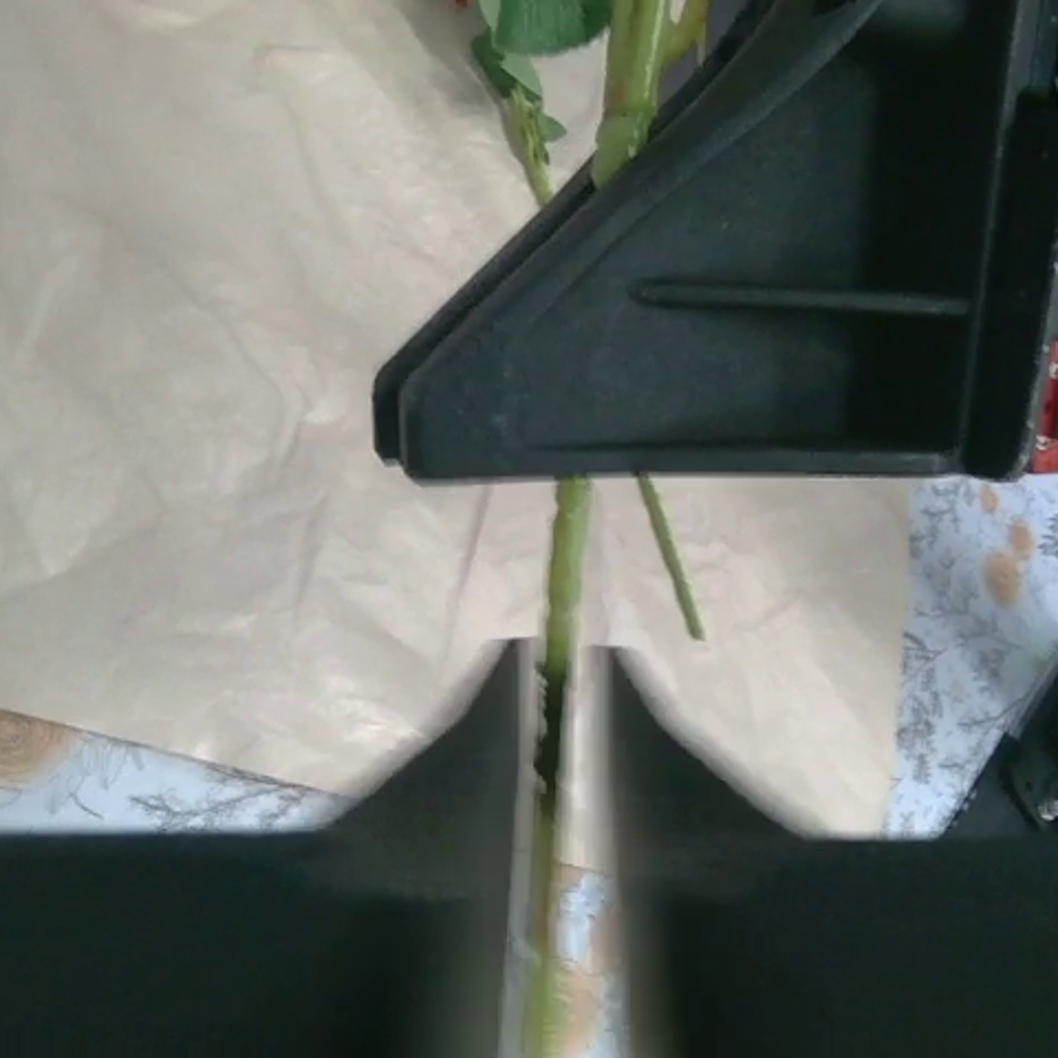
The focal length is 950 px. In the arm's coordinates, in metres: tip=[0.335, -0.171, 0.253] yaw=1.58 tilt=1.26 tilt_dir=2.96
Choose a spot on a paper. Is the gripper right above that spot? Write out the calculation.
Paper: pixel (36, 497)
Spot straight below the gripper: (235, 777)
Offset right in the image ≈ -0.080 m
Offset up in the image ≈ 0.092 m
Image right, in the arm's axes = (cos(yaw), sin(yaw)) = (cos(1.58), sin(1.58)) = (-0.009, 1.000)
Image up, in the arm's axes = (-sin(yaw), cos(yaw)) = (-1.000, -0.009)
Move = offset right × image right + offset up × image up = -0.080 × (-0.009, 1.000) + 0.092 × (-1.000, -0.009) = (-0.091, -0.081) m
New position = tip + move = (0.335, -0.171) + (-0.091, -0.081) = (0.244, -0.252) m
Length of the move = √((-0.091)² + (-0.081)²) = 0.122 m
Lined up (within 0.02 m)? 0.122 ≥ 0.02, so no
